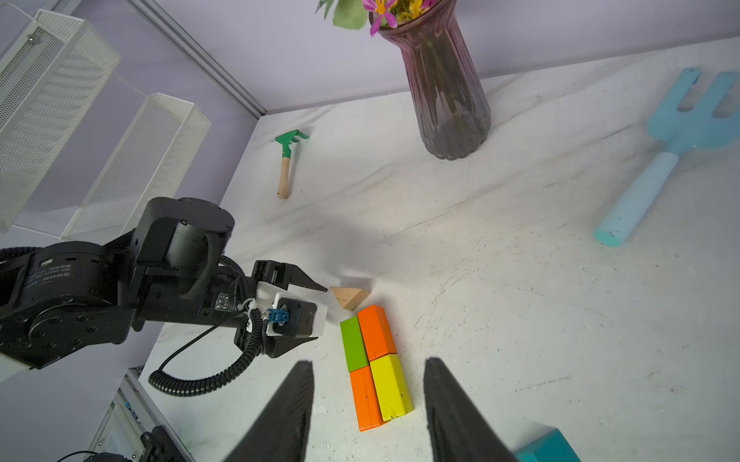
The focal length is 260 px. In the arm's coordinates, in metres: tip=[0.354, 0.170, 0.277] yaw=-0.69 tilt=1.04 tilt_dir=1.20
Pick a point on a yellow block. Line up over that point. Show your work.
Yellow block: at (394, 398)
Spot straight below the gripper: (473, 376)
Offset right in the picture ≈ -0.085 m
Offset up in the picture ≈ -0.022 m
Picture right, in the arm's axes = (cos(yaw), sin(yaw)) = (cos(-0.69), sin(-0.69)) = (0.771, -0.637)
Picture up, in the arm's axes = (-sin(yaw), cos(yaw)) = (0.637, 0.771)
Move = offset right × picture right + offset up × picture up = -0.085 × (0.771, -0.637) + (-0.022) × (0.637, 0.771) = (-0.080, 0.037) m
Target = tip + move = (0.354, 0.170) + (-0.080, 0.037) = (0.274, 0.207) m
Length of the move = √((-0.080)² + 0.037²) = 0.088 m
Lined up to begin with (within 0.02 m)? 0.088 ≥ 0.02, so no
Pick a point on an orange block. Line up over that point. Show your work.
Orange block: at (374, 321)
Spot straight below the gripper: (473, 376)
Offset right in the picture ≈ -0.109 m
Offset up in the picture ≈ 0.059 m
Picture right, in the arm's axes = (cos(yaw), sin(yaw)) = (cos(-0.69), sin(-0.69)) = (0.771, -0.637)
Picture up, in the arm's axes = (-sin(yaw), cos(yaw)) = (0.637, 0.771)
Move = offset right × picture right + offset up × picture up = -0.109 × (0.771, -0.637) + 0.059 × (0.637, 0.771) = (-0.046, 0.115) m
Target = tip + move = (0.354, 0.170) + (-0.046, 0.115) = (0.308, 0.285) m
Length of the move = √((-0.046)² + 0.115²) = 0.124 m
Lined up to begin with (within 0.02 m)? 0.124 ≥ 0.02, so no
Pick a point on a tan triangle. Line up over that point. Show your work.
Tan triangle: at (350, 297)
Spot straight below the gripper: (473, 376)
Offset right in the picture ≈ -0.146 m
Offset up in the picture ≈ 0.092 m
Picture right, in the arm's axes = (cos(yaw), sin(yaw)) = (cos(-0.69), sin(-0.69)) = (0.771, -0.637)
Picture up, in the arm's axes = (-sin(yaw), cos(yaw)) = (0.637, 0.771)
Move = offset right × picture right + offset up × picture up = -0.146 × (0.771, -0.637) + 0.092 × (0.637, 0.771) = (-0.054, 0.164) m
Target = tip + move = (0.354, 0.170) + (-0.054, 0.164) = (0.300, 0.334) m
Length of the move = √((-0.054)² + 0.164²) = 0.173 m
Lined up to begin with (within 0.02 m)? 0.173 ≥ 0.02, so no
